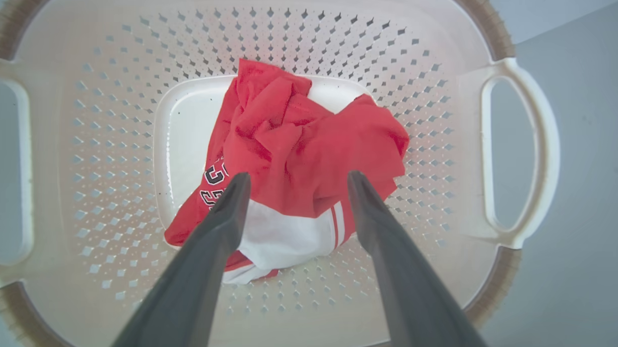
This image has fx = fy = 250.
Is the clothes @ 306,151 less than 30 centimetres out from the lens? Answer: yes
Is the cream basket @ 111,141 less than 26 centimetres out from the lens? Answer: yes
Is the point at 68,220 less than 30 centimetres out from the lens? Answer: yes
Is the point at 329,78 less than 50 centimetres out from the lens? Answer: yes
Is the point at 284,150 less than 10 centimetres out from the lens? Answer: no
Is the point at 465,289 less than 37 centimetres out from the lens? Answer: yes
